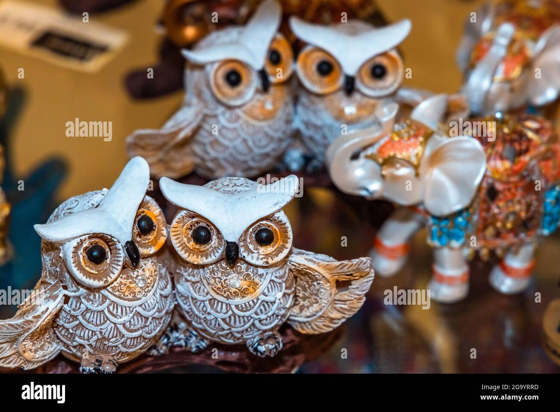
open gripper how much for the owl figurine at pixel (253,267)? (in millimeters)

70

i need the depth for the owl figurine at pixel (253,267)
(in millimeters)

369

